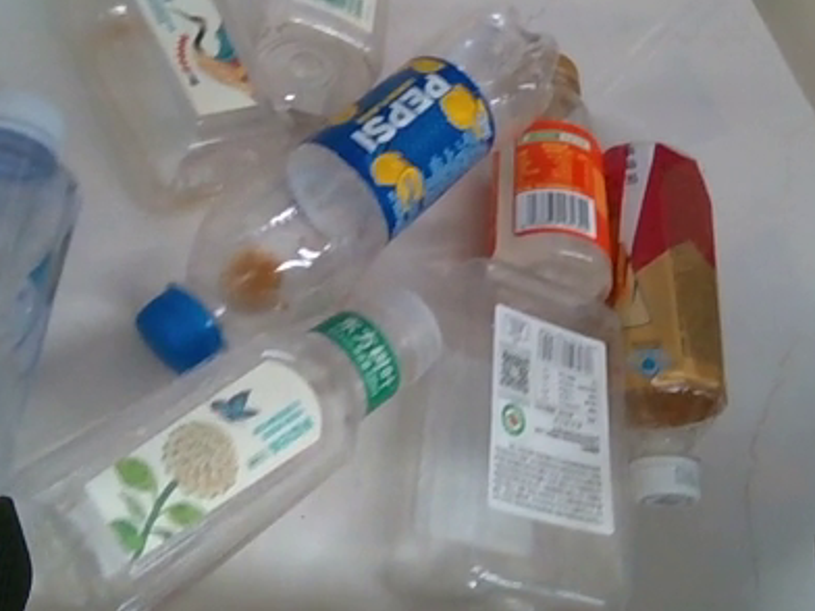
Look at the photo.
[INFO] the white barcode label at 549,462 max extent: 82 mm
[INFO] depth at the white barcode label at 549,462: 320 mm
